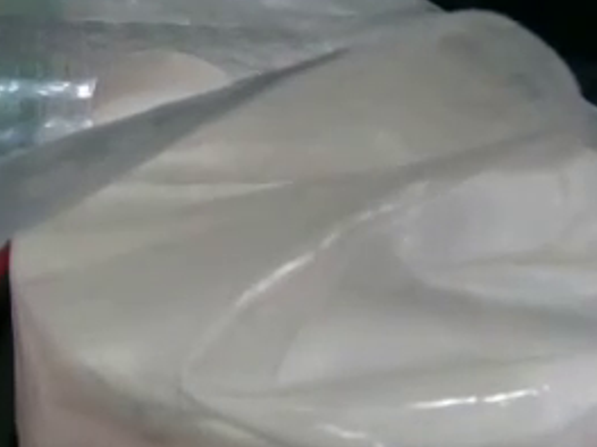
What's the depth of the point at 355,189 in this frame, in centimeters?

8.1cm

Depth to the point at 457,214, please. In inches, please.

3.2in

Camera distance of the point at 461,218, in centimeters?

8.0cm

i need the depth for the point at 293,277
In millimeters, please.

74mm

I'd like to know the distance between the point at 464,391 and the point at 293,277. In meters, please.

0.019m

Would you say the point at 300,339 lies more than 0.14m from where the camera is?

no

